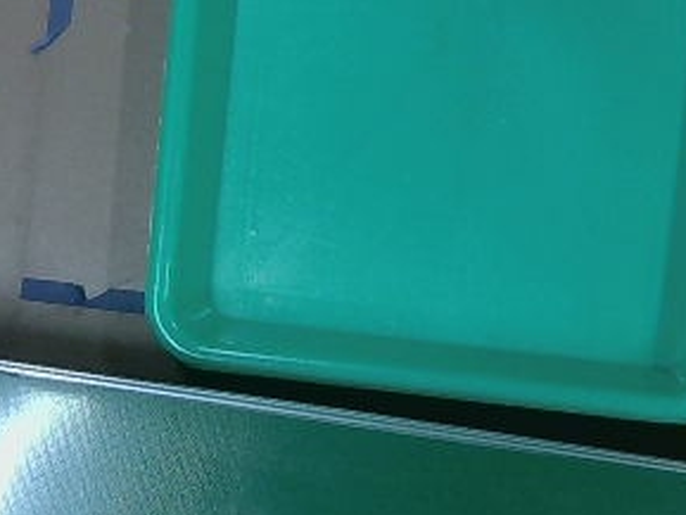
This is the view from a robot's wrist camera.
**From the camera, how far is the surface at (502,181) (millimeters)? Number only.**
479

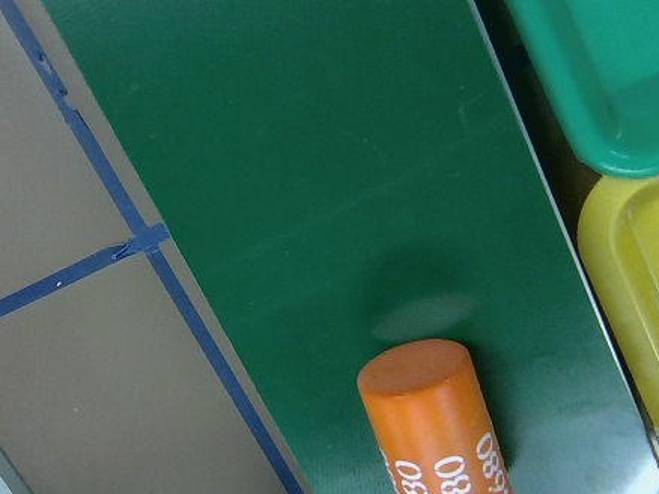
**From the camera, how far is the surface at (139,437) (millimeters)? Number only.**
439

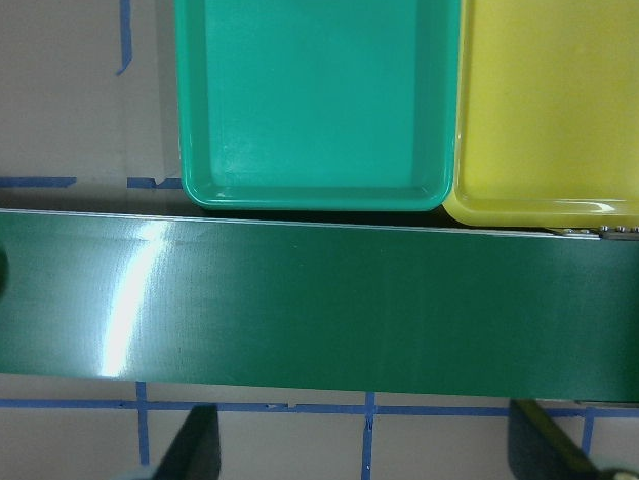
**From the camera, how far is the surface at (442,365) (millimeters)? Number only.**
424

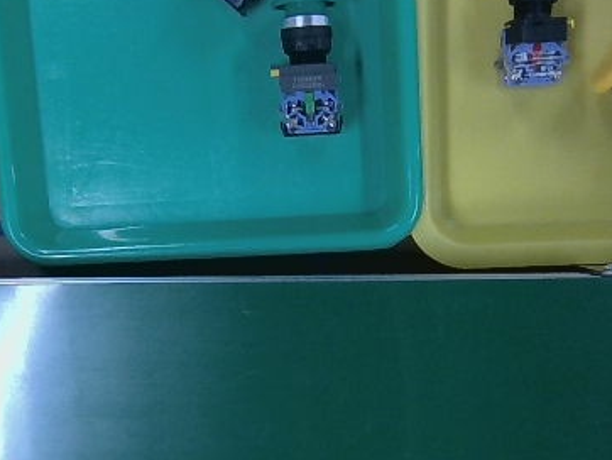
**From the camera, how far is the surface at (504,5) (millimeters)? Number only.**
483

